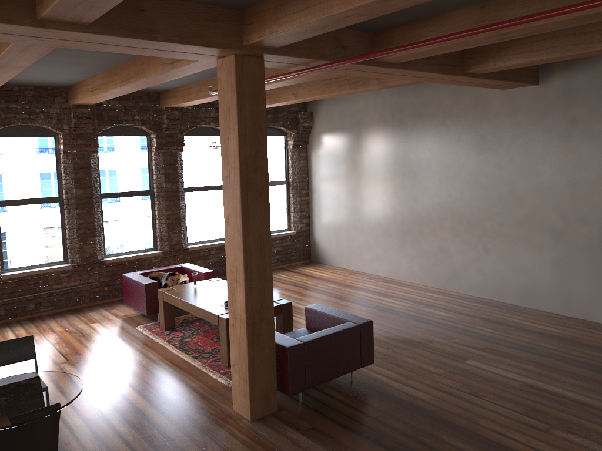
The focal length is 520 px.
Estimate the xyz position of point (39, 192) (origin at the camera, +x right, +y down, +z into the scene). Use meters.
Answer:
(-3.96, -0.13, 7.87)

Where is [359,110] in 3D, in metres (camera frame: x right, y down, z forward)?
(1.08, -1.68, 9.61)

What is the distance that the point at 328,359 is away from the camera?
15.8 feet

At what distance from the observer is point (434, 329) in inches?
259

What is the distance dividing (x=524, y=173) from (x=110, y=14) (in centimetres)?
585

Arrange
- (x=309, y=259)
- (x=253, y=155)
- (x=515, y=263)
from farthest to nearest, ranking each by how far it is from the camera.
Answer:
1. (x=309, y=259)
2. (x=515, y=263)
3. (x=253, y=155)

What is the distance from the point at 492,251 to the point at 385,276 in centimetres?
224

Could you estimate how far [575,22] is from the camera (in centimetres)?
366

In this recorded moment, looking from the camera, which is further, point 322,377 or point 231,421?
point 322,377

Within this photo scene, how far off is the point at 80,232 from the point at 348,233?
480 centimetres

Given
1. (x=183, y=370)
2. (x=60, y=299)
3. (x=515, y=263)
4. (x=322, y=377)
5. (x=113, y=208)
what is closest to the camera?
(x=322, y=377)

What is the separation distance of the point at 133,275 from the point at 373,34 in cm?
487

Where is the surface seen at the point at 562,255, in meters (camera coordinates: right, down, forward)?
(3.47, 0.72, 6.92)

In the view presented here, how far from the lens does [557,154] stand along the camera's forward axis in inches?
270

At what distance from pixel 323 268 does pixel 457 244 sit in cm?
302

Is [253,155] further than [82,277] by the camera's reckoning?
No

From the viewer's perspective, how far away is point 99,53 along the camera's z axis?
5.44 meters

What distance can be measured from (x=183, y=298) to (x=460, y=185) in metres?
4.47

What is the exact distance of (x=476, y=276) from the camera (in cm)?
797

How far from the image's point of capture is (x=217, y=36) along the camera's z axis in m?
3.92

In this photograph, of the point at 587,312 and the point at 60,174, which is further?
the point at 60,174

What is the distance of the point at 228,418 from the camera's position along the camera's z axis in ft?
14.8

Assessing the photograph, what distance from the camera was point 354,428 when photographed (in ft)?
14.0
